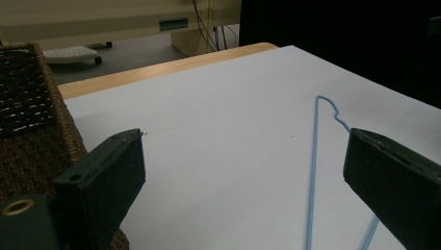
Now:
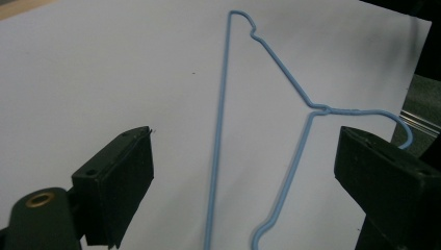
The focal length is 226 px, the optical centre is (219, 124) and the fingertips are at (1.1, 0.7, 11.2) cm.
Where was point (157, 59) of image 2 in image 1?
[263, 121]
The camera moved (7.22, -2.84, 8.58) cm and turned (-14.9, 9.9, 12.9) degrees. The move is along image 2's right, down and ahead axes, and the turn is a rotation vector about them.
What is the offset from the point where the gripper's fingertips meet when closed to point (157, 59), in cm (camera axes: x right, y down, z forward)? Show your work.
In image 1: (263, 121)
Lens distortion: small
Without the rotation = (263, 121) rotated by (14.9, -9.9, -12.9) degrees = (216, 56)
Shift in x = 216 - 157 = 59 px
Pixels from centre = 216 - 219 = -3 px
Depth = (focal length * move right - pixels from centre * move ahead) / shift = (226 * 7.22 - (-3) * 8.58) / 59 = (1631.72 - (-25.74)) / 59 = 1657.46 / 59 = 28.1 cm
Right of the camera = (x - centre x) * depth / focal length = (157 - 219) * 28.1 / 226 = -7.7 cm
Down from the camera = (y - centre y) * depth / focal length = (59 - 124) * 28.1 / 226 = -8.1 cm
From the fingertips = (right, down, depth) - fingertips = (-7.7, -8.1, 28.1) - (1.1, 0.7, 11.2) = (-8.8, -8.8, 16.9) cm
If I closed now, would that point be between the fingertips? no
